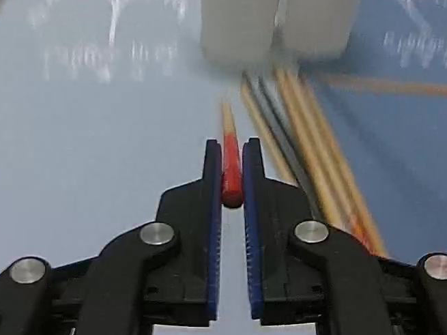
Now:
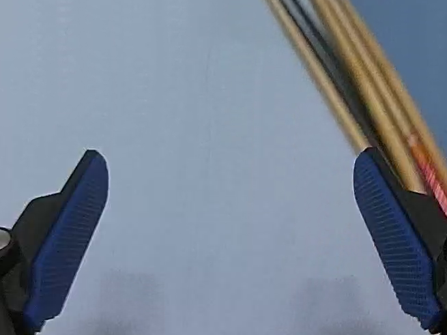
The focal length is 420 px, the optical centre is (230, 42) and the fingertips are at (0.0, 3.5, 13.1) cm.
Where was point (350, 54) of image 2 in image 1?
[308, 146]
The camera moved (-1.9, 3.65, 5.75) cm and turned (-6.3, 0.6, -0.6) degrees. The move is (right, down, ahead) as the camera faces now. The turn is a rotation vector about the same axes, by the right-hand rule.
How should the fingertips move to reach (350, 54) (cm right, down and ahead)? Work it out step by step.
Same point in image 1: (308, 146)
Lens distortion: small
Without the rotation = (308, 146) rotated by (6.3, -0.6, 0.6) degrees = (301, 99)
Shift in x = 301 - 350 = -49 px
Pixels from centre = 301 - 230 = 71 px
Depth = (focal length * move right - pixels from centre * move ahead) / shift = (420 * (-1.9) - 71 * 5.75) / (-49) = (-798 - 408.25) / (-49) = -1206.25 / (-49) = 24.6 cm
Right of the camera ≈ 7.3 cm
Down from the camera ≈ 0.7 cm
Offset = (right, down, depth) - fingertips = (7.3, 0.7, 24.6) - (0.0, 3.5, 13.1) = (7.3, -2.8, 11.5) cm
If I closed now, would that point be between the fingertips? no
